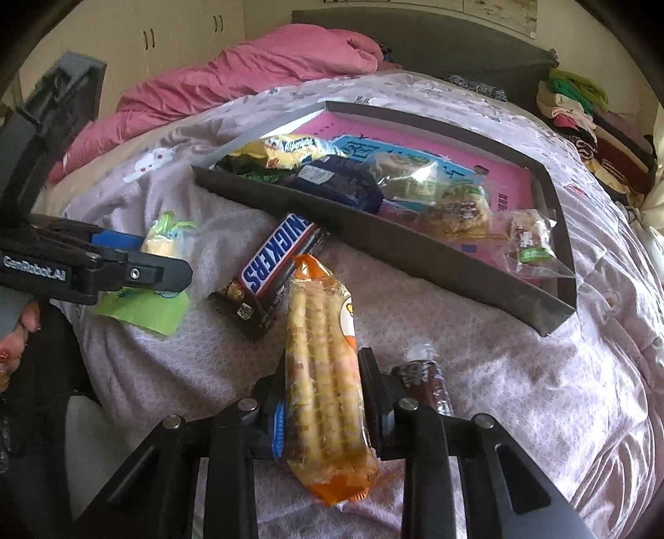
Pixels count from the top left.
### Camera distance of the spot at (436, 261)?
I'd estimate 12.2 cm.

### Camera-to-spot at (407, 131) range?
Roughly 26.4 cm.

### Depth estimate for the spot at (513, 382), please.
Maybe 10.0 cm.

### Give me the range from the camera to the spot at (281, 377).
Maybe 8.8 cm.

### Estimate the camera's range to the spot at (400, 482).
8.4 cm, roughly.

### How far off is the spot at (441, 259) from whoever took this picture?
About 12.0 cm.

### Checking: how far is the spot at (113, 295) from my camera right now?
Close to 12.1 cm.

